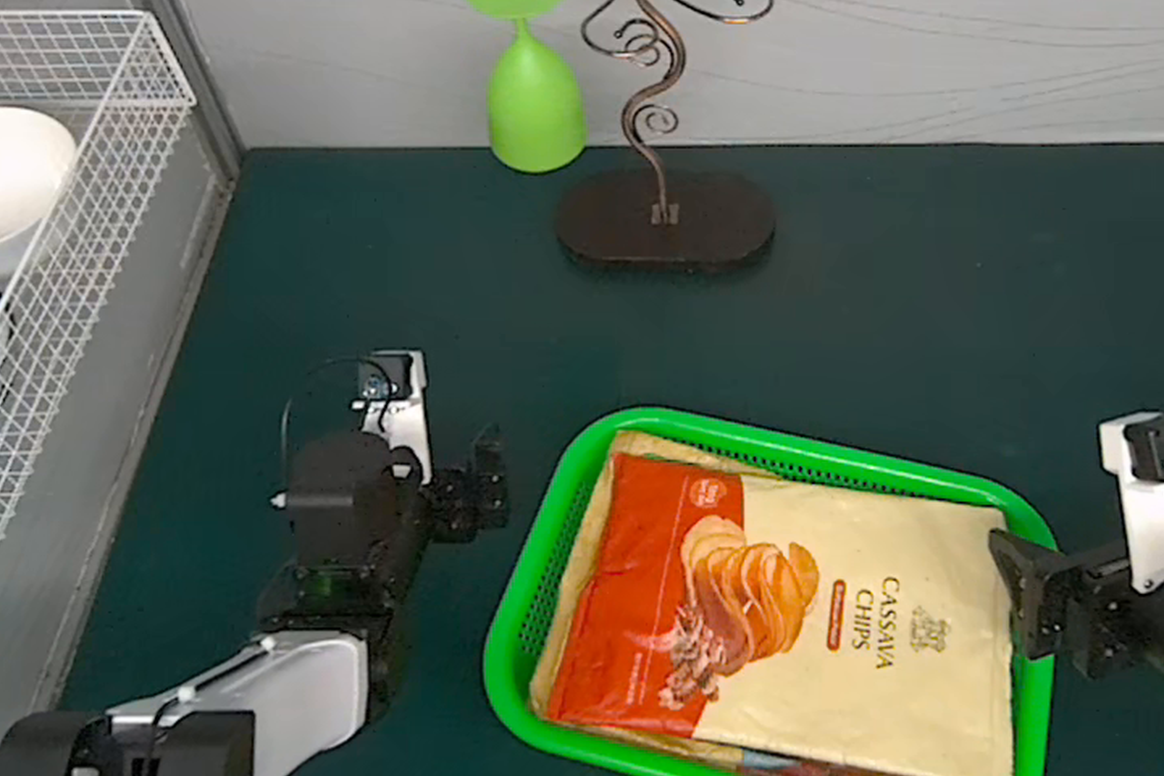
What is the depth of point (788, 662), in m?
0.773
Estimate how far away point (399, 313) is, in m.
1.130
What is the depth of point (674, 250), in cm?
114.8
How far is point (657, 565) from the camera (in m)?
0.803
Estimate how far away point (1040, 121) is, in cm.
126.2
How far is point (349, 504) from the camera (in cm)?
68.2
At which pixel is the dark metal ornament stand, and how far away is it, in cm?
(614, 221), 117.1 cm
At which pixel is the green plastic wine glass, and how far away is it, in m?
(533, 134), 0.987 m
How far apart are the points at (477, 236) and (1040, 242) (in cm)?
56.5
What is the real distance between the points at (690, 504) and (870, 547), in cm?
13.2
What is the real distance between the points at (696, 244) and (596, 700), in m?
0.497
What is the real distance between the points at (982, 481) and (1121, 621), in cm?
24.7
